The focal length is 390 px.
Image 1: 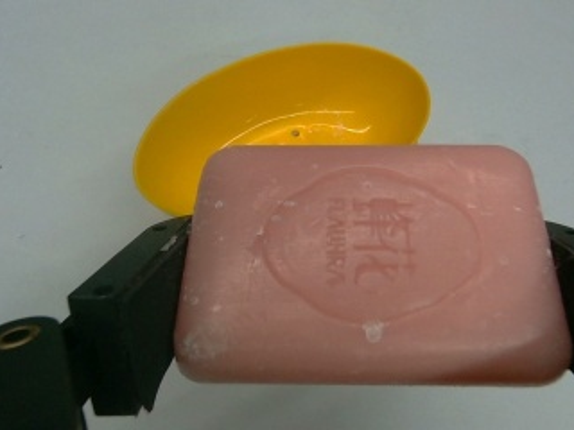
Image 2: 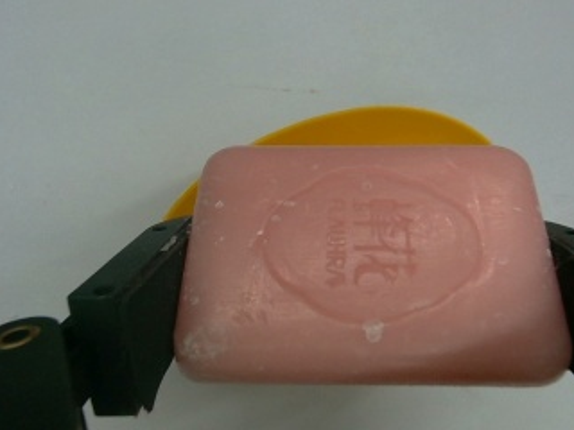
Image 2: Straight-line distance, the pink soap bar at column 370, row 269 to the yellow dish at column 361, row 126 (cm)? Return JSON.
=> {"result_cm": 7.6}
